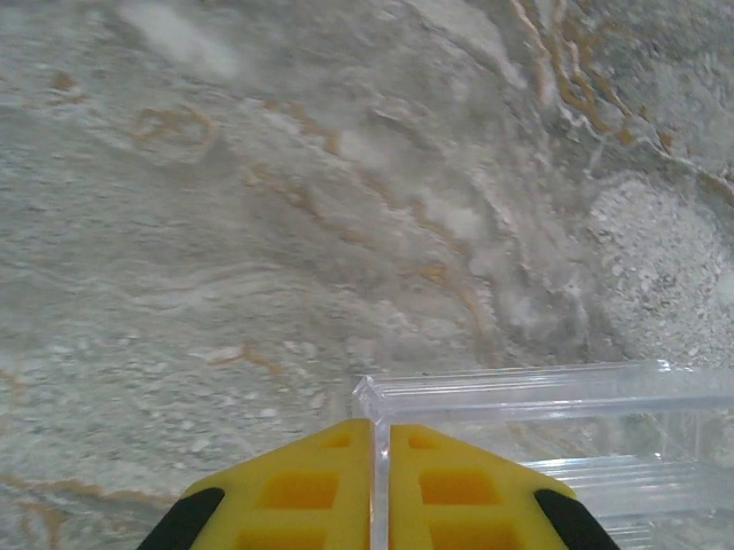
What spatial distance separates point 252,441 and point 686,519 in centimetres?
17.0

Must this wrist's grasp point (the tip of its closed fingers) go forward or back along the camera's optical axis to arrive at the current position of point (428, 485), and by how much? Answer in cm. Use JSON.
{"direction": "back", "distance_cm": 2.3}

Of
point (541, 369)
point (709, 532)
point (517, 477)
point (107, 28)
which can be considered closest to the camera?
point (517, 477)

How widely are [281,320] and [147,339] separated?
0.129 feet

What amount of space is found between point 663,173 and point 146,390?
182 millimetres

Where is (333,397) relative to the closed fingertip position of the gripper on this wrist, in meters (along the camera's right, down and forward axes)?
(-0.014, 0.004, 0.051)

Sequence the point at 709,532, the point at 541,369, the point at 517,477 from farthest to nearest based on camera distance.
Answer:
the point at 709,532 → the point at 541,369 → the point at 517,477

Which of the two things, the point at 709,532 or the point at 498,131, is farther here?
the point at 709,532

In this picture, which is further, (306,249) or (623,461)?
(623,461)

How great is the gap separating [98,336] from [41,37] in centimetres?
8.2

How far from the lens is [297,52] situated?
12.8 centimetres

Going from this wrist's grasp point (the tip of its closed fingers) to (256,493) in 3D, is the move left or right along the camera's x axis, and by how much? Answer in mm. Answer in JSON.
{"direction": "left", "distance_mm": 18}

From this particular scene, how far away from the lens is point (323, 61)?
0.426 feet

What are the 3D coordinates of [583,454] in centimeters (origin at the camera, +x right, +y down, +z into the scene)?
(7.6, 6.5, 16.2)

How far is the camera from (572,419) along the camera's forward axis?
0.523 ft

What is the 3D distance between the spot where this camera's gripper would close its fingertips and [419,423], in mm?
58

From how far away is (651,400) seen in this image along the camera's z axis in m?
0.163

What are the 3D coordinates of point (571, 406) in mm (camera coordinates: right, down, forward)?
(70, 46, 158)

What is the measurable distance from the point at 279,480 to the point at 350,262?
0.257 feet

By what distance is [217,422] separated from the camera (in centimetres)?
13.8

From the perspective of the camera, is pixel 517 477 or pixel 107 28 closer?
pixel 517 477

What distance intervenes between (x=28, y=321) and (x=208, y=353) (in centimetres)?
5.0

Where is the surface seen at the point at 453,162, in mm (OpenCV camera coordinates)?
(25, -35, 140)

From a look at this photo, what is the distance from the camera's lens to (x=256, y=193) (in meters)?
0.132

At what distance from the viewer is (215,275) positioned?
133mm

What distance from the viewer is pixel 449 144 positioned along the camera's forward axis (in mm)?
139

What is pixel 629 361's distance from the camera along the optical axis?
0.160 m
